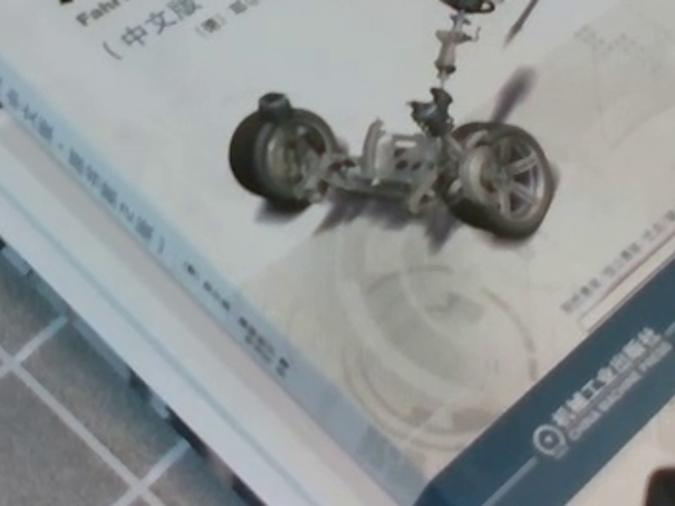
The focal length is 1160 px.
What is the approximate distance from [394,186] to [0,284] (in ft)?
0.364

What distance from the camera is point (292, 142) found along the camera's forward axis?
0.276 metres

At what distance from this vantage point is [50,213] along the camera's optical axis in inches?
10.68

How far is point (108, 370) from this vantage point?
0.295 metres

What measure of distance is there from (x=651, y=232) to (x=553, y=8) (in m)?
0.070

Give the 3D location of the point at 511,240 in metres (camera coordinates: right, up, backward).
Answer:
(0.040, 0.003, -0.269)

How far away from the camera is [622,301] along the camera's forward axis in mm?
264

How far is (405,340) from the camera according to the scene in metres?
0.252

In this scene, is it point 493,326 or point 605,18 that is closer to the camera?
point 493,326

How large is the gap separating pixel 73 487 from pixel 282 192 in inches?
3.54

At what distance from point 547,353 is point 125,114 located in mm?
112

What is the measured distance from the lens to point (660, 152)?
0.286 metres

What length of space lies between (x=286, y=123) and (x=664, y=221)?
0.298 ft

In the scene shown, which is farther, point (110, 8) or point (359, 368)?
point (110, 8)

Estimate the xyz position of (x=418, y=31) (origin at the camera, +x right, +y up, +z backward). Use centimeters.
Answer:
(2.1, 5.7, -29.9)

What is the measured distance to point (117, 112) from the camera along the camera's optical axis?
0.276m

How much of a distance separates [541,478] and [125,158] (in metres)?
0.117

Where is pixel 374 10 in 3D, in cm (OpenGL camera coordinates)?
(1.0, 6.3, -30.1)

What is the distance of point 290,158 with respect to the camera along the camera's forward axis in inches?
10.77

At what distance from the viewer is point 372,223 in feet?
0.876
